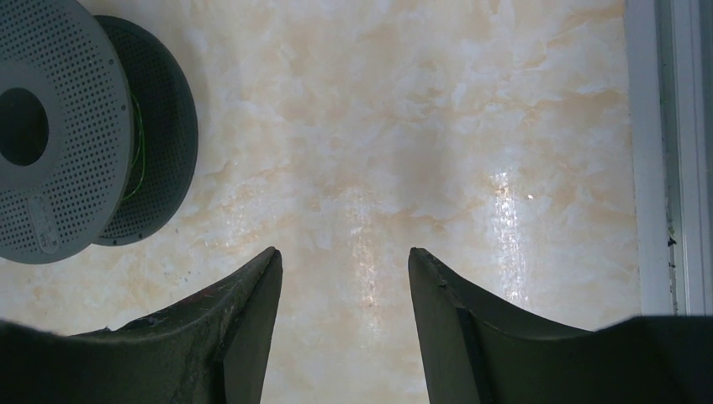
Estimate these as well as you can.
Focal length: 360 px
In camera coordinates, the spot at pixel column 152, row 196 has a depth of 31.1 cm.
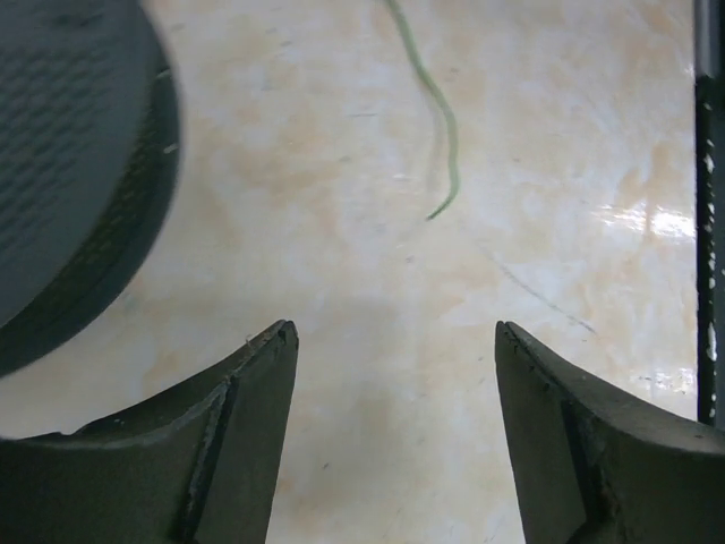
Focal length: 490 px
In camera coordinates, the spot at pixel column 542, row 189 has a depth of 22.8 cm.
